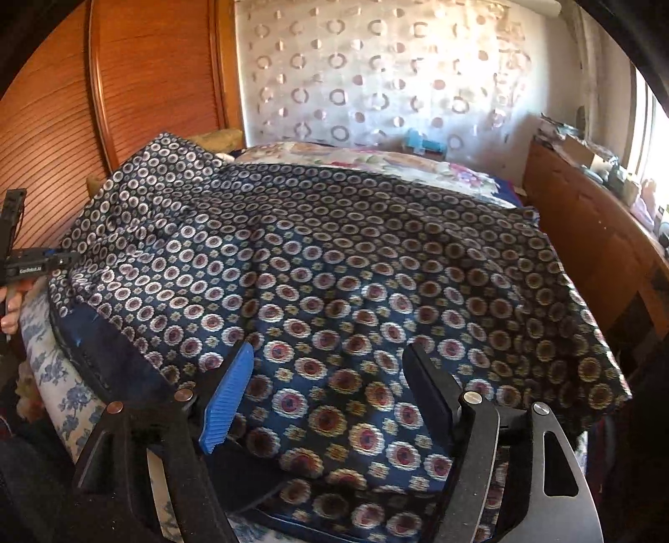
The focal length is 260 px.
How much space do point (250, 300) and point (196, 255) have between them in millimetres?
89

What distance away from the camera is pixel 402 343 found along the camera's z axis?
0.14 metres

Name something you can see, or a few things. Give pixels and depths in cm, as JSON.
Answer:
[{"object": "patterned navy garment", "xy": [334, 292], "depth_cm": 17.6}]

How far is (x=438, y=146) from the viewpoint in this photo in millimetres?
1588

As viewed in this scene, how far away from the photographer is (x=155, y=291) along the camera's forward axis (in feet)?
0.59

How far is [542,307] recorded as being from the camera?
14.0 centimetres

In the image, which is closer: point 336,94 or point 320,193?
point 320,193

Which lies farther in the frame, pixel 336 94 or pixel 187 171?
pixel 336 94

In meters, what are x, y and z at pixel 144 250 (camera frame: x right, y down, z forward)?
(-0.198, -0.029, 0.227)

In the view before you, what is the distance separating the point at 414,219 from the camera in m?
0.24

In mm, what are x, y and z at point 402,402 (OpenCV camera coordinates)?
(38, 63, 115)

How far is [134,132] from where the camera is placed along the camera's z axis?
0.67m

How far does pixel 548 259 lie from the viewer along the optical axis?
0.16m

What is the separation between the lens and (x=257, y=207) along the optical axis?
0.28 meters

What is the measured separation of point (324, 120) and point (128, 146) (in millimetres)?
1560

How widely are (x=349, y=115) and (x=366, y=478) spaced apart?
2129mm

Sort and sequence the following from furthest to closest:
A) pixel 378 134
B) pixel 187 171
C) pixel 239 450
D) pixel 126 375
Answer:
pixel 378 134, pixel 187 171, pixel 126 375, pixel 239 450

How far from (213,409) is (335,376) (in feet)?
0.24
